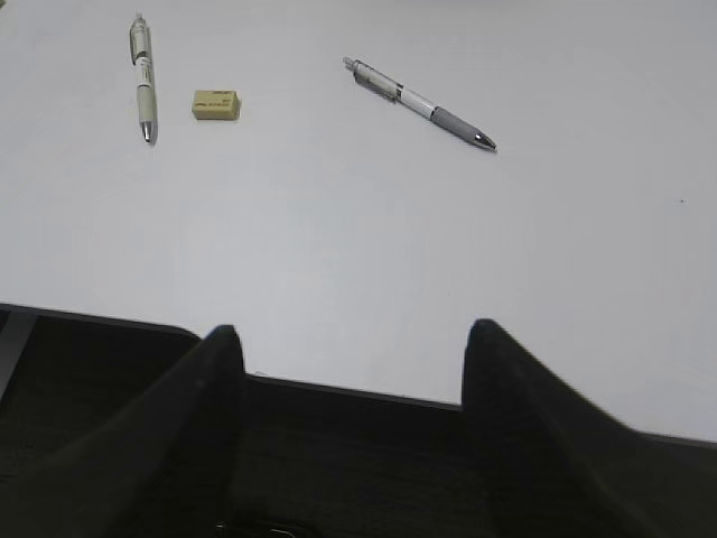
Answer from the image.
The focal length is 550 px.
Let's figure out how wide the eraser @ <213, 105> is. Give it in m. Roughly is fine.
0.02
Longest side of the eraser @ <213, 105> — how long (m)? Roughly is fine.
0.04
